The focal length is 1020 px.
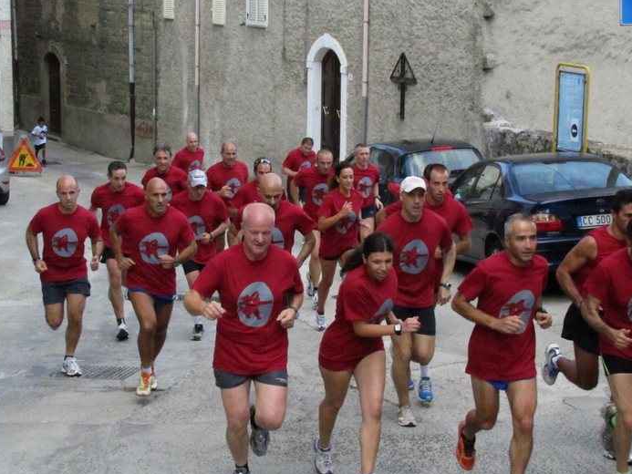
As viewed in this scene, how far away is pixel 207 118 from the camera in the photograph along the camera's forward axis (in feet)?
86.4

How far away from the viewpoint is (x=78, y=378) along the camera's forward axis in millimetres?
8709

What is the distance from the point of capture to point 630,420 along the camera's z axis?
18.8 feet

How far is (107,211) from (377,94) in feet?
34.0

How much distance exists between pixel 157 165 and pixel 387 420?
533 cm

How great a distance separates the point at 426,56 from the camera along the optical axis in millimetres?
18041

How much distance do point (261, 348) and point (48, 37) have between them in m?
31.0

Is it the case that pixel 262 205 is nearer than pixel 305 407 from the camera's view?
Yes

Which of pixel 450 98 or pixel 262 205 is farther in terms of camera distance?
pixel 450 98

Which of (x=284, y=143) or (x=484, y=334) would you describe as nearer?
(x=484, y=334)

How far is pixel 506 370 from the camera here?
5.77 metres

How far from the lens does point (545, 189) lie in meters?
11.6

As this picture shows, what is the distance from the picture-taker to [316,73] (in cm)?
2167

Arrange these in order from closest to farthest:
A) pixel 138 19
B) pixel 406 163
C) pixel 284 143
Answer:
pixel 406 163 → pixel 284 143 → pixel 138 19

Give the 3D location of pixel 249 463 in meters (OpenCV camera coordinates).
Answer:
(-0.43, 1.47, 6.64)

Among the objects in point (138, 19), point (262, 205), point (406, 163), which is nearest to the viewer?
point (262, 205)

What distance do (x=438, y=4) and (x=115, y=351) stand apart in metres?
10.2

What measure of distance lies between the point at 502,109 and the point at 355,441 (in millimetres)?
11100

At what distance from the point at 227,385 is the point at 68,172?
22570 millimetres

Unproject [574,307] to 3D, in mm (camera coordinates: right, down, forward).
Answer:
(1636, 448, 6529)

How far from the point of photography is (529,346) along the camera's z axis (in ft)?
19.2

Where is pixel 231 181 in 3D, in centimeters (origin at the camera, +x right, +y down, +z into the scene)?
(-102, -67, 1234)

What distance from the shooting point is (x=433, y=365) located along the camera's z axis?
29.3 ft
